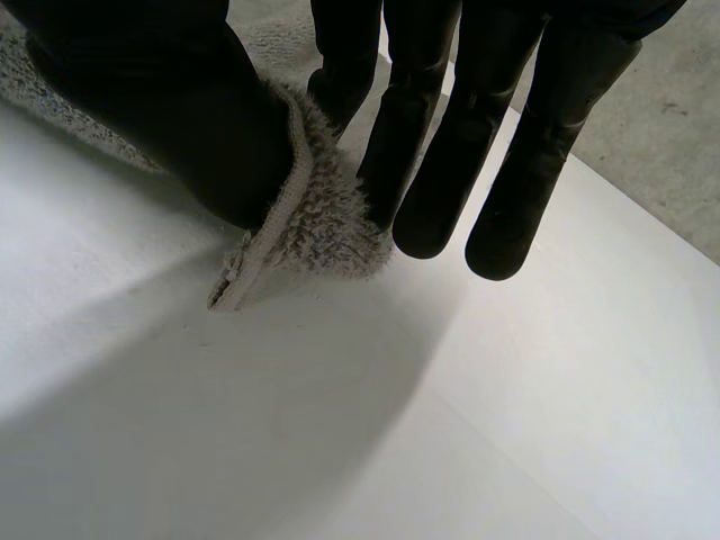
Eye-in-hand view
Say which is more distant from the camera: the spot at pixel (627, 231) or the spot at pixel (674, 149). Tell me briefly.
It would be the spot at pixel (674, 149).
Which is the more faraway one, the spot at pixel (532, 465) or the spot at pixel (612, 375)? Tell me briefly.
I think the spot at pixel (612, 375).
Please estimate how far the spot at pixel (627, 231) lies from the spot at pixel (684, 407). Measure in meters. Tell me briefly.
I'd say 0.25m.
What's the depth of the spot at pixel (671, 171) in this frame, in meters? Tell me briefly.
That's 0.55m.
